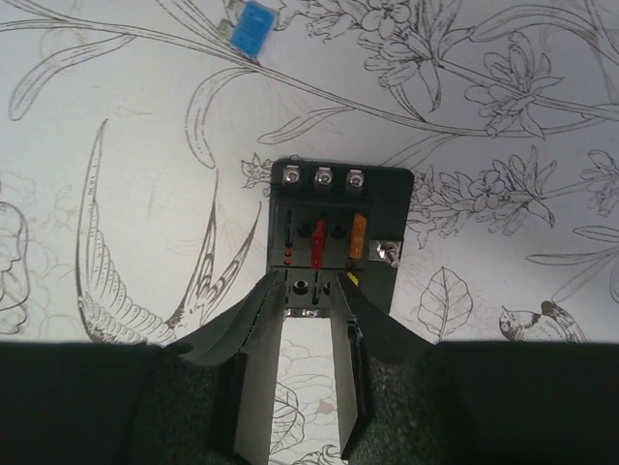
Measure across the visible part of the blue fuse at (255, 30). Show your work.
Physical size ≈ 1.3 cm
Edge pixels: (238, 22), (266, 36)
Size in the image = √((266 - 238)² + (36 - 22)²) = 31 px
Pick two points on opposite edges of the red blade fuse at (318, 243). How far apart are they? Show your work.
Physical size ≈ 2.3 cm
Edge pixels: (318, 222), (318, 269)
Size in the image = 269 - 222 = 47 px
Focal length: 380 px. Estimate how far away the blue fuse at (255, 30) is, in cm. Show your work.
Depth = focal length × physical size / size in the image = 380 × 1.3 / 31 = 15.9 cm
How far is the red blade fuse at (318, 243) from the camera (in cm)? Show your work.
Depth = focal length × physical size / size in the image = 380 × 2.3 / 47 = 18.6 cm
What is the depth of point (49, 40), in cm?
15.7
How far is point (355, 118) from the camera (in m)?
0.179
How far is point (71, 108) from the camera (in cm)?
16.7
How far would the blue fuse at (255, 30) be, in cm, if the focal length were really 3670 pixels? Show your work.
Depth = focal length × physical size / size in the image = 3670 × 1.3 / 31 = 153.9 cm
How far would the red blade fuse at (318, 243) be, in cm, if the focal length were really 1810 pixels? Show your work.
Depth = focal length × physical size / size in the image = 1810 × 2.3 / 47 = 88.6 cm
